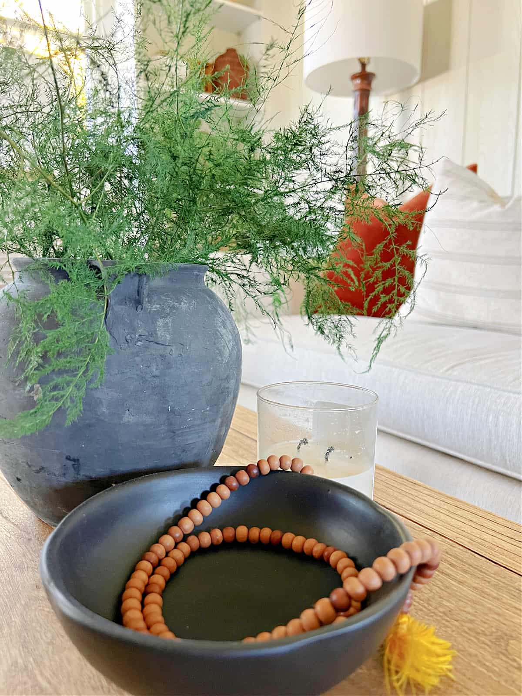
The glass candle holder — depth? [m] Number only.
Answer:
0.7
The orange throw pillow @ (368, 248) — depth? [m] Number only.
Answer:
1.6
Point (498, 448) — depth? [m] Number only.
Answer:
1.1
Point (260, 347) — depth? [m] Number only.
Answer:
1.6
